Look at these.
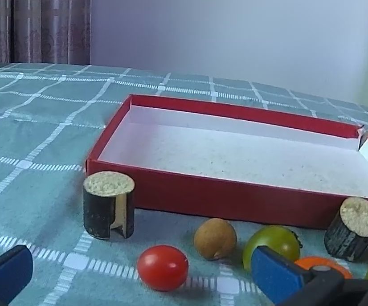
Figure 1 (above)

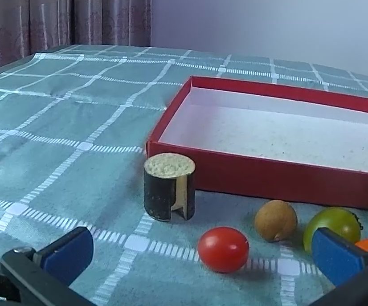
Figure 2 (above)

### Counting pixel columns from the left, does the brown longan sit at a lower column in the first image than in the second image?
yes

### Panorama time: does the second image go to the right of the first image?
no

